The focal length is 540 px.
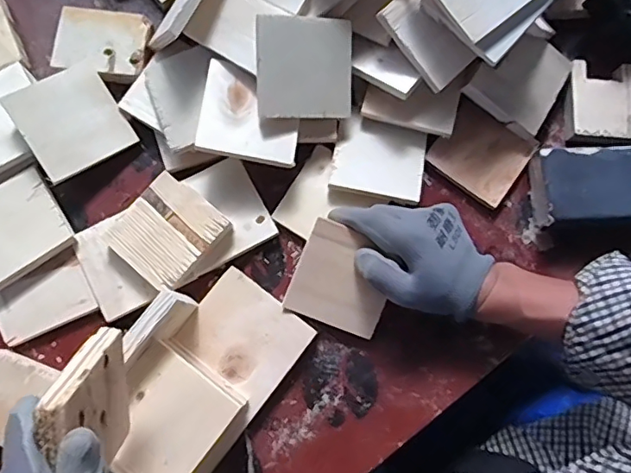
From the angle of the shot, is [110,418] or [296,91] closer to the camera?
[110,418]

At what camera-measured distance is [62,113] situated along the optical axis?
520mm

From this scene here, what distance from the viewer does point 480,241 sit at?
21.21 inches

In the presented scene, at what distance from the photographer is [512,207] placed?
0.55 m

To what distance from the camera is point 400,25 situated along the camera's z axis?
0.49 m

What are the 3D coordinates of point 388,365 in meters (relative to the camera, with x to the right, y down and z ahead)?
(0.069, 0.122, 0.514)

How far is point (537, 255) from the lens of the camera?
21.15 inches

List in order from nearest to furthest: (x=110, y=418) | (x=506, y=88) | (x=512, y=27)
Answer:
(x=110, y=418)
(x=512, y=27)
(x=506, y=88)

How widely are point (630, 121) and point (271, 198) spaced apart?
1.208 feet

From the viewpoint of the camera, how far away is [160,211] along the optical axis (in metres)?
0.51

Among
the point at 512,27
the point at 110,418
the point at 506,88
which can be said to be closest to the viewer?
the point at 110,418

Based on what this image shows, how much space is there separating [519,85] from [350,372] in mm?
328

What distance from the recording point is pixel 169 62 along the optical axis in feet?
1.70

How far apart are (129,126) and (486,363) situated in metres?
0.42

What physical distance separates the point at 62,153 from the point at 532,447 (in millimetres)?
530

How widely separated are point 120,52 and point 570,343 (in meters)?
0.49

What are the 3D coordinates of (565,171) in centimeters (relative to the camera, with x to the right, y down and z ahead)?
(23.8, -6.2, 51.9)

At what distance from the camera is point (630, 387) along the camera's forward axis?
406 millimetres

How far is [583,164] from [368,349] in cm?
27.2

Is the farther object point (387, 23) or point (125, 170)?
point (125, 170)

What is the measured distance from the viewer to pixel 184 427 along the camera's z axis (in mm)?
438

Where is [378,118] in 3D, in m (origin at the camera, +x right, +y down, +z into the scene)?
(0.062, -0.116, 0.537)

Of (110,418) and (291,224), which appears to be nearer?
(110,418)
